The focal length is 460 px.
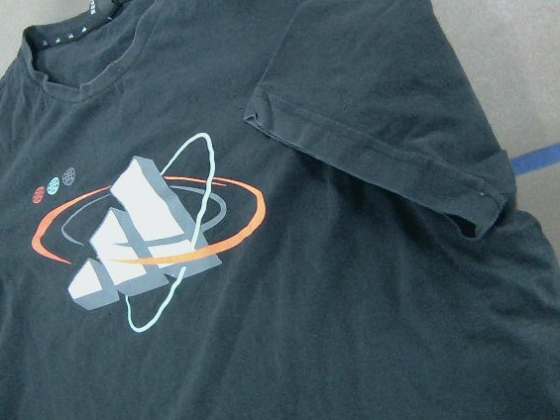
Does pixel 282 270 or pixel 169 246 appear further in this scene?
pixel 169 246

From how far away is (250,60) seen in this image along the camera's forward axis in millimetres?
337

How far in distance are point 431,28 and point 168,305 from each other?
0.860ft

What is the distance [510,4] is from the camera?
0.260 meters

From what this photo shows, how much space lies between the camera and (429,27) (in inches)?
10.36

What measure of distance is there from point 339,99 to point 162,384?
24.2 centimetres

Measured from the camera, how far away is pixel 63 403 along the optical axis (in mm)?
393

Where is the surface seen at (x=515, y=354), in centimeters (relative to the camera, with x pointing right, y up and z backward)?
(11.8, -7.2, -23.4)

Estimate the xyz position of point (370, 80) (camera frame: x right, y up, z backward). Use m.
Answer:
(0.054, 0.078, -0.277)

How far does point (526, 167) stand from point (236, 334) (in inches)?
8.09

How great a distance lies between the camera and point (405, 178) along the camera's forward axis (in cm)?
24.6

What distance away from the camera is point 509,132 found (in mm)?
253

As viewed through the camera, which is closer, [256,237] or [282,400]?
[282,400]

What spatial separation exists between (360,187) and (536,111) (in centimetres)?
10.3

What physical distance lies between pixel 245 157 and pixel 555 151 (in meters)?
0.191

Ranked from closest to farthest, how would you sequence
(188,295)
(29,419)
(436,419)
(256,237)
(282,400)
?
1. (436,419)
2. (282,400)
3. (256,237)
4. (188,295)
5. (29,419)

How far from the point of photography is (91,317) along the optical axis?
1.274 feet

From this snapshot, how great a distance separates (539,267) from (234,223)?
0.621ft

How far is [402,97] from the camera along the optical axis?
0.859 feet

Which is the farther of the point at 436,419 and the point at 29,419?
the point at 29,419

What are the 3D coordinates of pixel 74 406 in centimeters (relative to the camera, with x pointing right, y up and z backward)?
(-17.4, -16.6, -38.6)

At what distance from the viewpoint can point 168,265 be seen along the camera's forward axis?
35.3cm

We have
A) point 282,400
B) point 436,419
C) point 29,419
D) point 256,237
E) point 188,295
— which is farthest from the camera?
point 29,419
